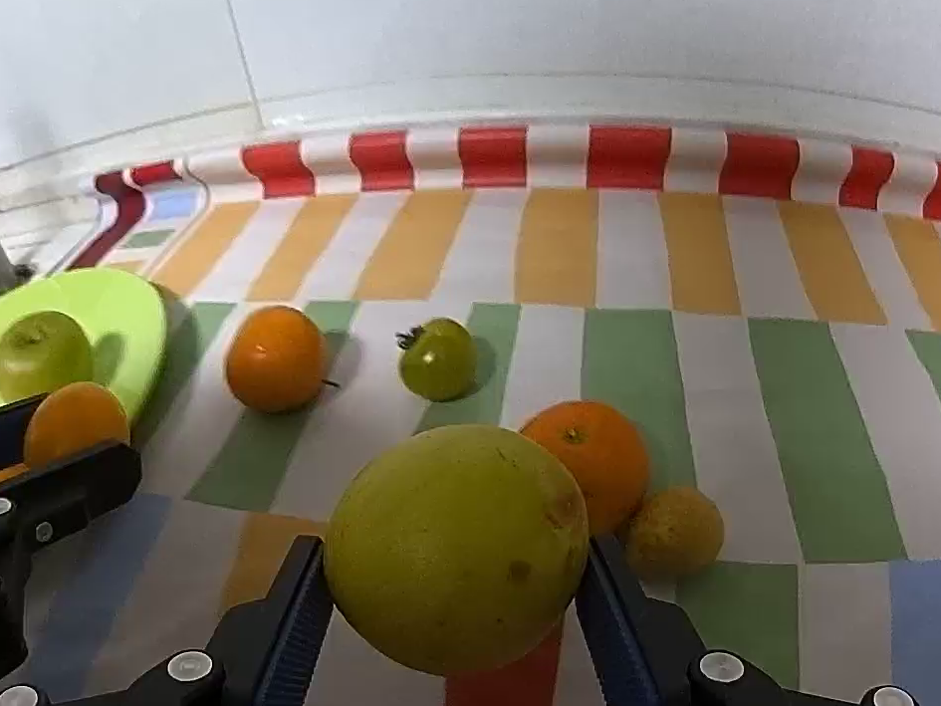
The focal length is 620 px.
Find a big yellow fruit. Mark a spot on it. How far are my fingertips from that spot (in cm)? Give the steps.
Where the fingertips would meet: at (458, 552), depth ≈ 12.9 cm
Big yellow fruit: at (458, 541), depth ≈ 9.4 cm
Ahead = object depth − fingertip depth = 9.4 − 12.9 = -3.5 cm
Right of the fingertips ≈ 0.0 cm
Down from the fingertips ≈ -1.2 cm
Total distance = √(ahead² + right² + down²) = √((-3.5)² + 0.0² + (-1.2)²) = 3.7 cm
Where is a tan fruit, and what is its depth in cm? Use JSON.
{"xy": [674, 536], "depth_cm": 15.0}
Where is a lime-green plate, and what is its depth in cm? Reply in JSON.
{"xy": [116, 307], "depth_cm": 28.0}
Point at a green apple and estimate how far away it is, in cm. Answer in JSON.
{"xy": [44, 352], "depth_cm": 21.3}
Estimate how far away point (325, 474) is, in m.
0.206
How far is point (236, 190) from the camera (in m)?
0.377
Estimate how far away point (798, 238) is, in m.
0.273
